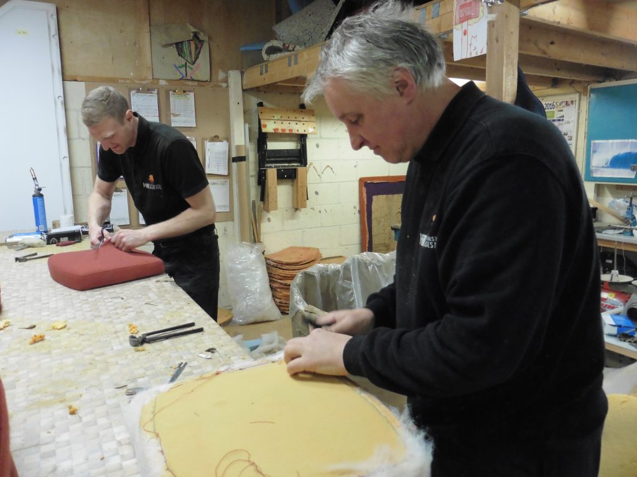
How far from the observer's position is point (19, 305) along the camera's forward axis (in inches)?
57.4

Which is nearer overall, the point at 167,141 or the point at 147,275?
the point at 147,275

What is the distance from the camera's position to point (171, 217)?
7.14 feet

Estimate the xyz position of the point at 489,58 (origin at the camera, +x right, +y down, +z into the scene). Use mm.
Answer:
(637, -671, 1699)

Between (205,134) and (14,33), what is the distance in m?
1.44

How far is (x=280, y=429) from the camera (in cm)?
72

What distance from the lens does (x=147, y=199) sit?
216 centimetres

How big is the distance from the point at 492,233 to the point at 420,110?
289 millimetres

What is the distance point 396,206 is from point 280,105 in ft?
5.07

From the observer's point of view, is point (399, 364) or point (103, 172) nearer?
point (399, 364)

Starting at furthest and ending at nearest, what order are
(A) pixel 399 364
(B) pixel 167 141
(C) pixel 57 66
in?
(C) pixel 57 66, (B) pixel 167 141, (A) pixel 399 364

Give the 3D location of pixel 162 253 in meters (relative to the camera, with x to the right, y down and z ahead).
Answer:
(-0.74, 0.07, 2.18)

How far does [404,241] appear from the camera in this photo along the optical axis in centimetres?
92

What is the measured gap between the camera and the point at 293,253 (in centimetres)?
412

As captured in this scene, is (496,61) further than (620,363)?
No

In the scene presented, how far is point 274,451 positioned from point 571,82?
14.4ft

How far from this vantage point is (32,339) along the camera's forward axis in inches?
46.2

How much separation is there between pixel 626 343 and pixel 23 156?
151 inches

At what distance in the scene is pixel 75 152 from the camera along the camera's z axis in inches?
135

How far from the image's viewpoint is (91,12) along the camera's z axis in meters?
3.37

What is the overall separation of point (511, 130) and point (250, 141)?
3.51 meters

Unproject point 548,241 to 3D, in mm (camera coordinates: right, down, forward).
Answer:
(317, 5, 627)

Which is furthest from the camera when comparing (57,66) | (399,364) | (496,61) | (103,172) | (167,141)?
(57,66)
